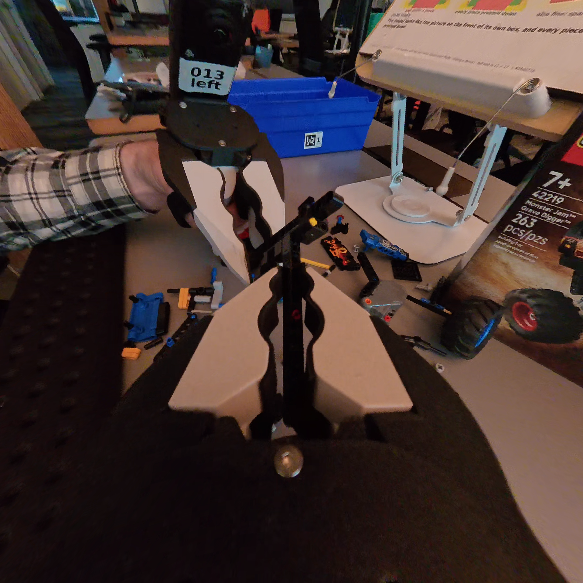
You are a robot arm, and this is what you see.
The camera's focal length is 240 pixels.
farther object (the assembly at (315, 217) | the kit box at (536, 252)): The kit box
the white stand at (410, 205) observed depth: 39.1 centimeters
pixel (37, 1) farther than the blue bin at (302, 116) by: 90.8 centimeters
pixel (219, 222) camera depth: 17.2 centimeters
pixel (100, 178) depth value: 26.2 centimeters
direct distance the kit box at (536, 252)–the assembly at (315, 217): 18.0 centimeters
